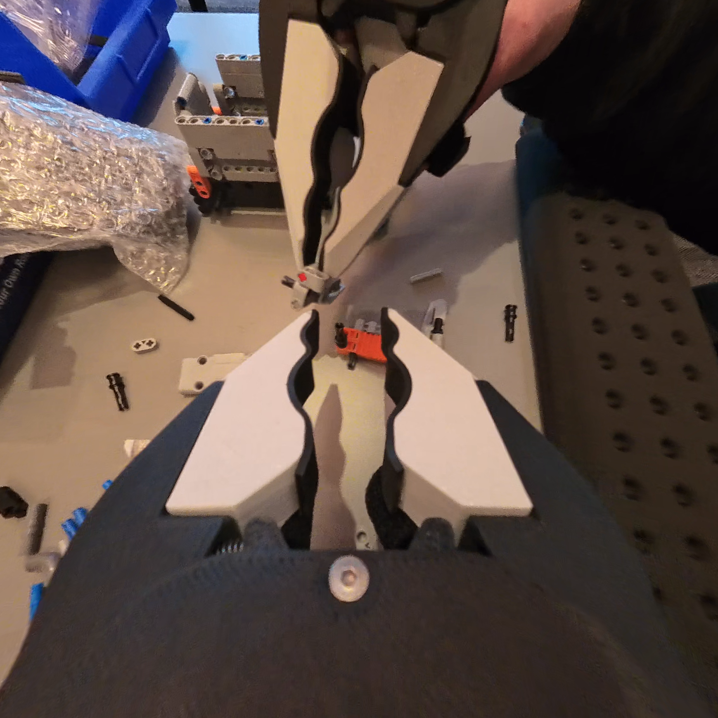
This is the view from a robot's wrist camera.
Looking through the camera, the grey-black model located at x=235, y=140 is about 20.0 cm away.
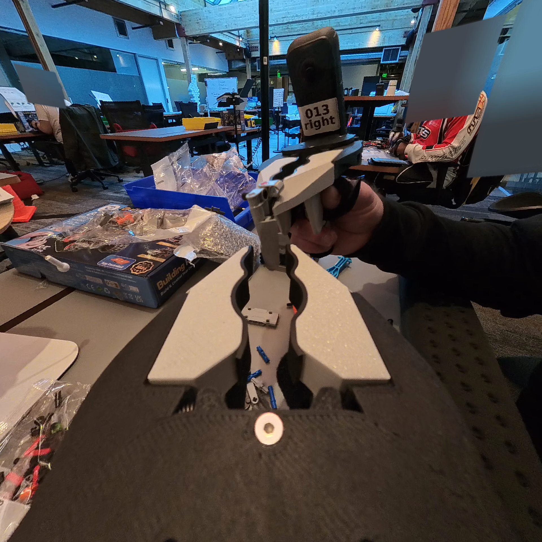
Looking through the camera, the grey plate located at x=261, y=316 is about 32.3 cm away.
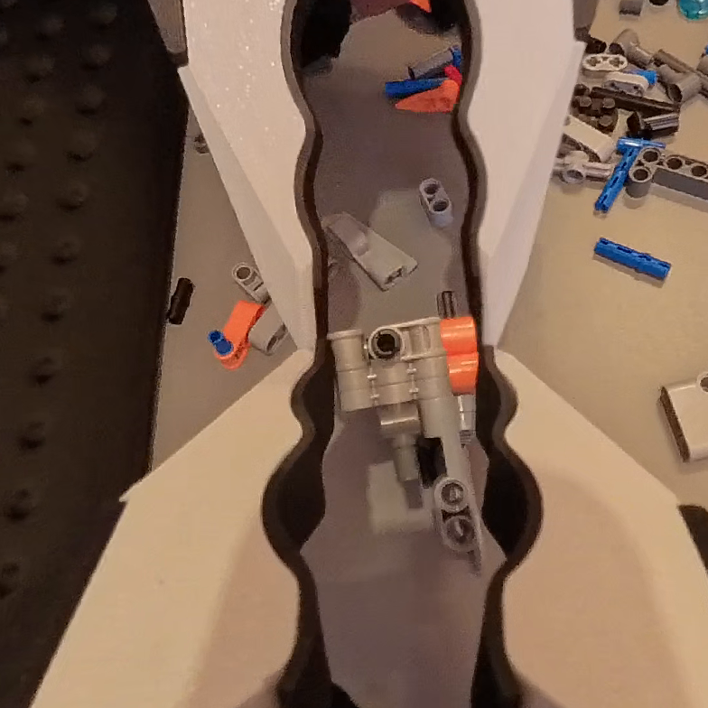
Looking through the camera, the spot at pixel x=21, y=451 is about 22.1 cm away.
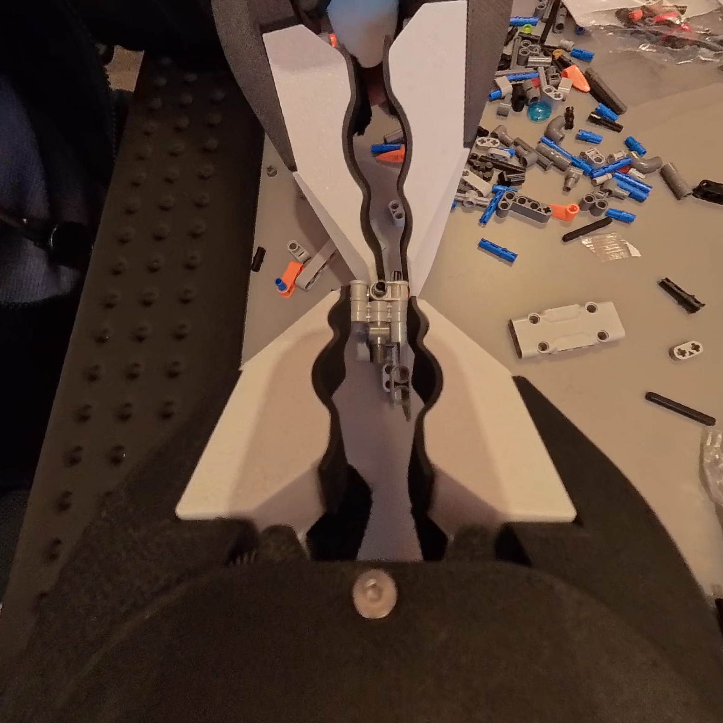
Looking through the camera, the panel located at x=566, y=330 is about 19.9 cm away.
